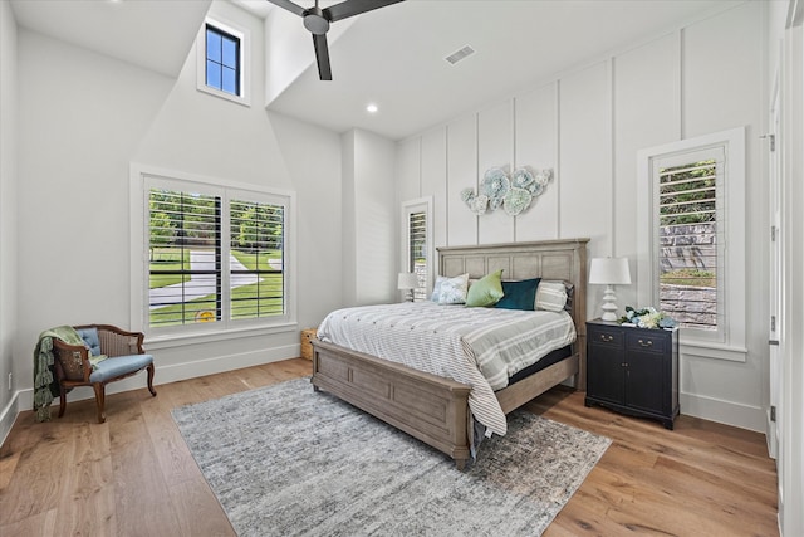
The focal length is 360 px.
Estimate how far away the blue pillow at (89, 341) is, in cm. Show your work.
Edges: (85, 327), (100, 355)
True size ≈ 29.2 cm
Apparent size = sqrt((100 - 85)^2 + (355 - 327)^2) = 32 px
Depth = focal length * true size / apparent size = 360 * 29.2 / 32 = 328.5 cm
